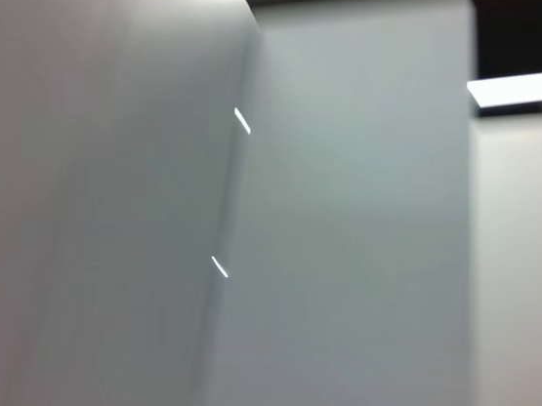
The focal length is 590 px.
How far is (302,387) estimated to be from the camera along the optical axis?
0.921 metres

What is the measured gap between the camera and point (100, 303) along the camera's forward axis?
0.639m

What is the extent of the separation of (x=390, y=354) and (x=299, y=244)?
23.5cm

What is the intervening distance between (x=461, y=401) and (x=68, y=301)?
559mm

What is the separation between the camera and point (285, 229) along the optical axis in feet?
3.380

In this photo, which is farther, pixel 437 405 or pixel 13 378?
pixel 437 405

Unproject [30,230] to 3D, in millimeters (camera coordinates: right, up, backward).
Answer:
(-218, -25, -541)

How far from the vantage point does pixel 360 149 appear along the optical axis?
103.2 centimetres

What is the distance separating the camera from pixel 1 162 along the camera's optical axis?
0.511 m

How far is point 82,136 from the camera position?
61.3 centimetres

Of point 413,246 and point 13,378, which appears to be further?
point 413,246

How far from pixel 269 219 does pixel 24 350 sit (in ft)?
1.850

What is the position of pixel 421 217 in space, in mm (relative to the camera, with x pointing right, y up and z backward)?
(241, -23, -960)

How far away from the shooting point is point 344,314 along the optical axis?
943 millimetres

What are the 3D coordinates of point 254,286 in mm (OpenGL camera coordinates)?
(-28, -142, -1006)

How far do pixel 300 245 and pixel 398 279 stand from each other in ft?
0.575

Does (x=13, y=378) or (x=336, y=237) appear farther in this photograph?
(x=336, y=237)

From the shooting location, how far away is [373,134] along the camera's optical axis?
1034 mm

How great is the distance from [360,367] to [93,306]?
0.449 m

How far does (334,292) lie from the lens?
37.91 inches

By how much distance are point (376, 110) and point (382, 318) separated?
36.4 cm
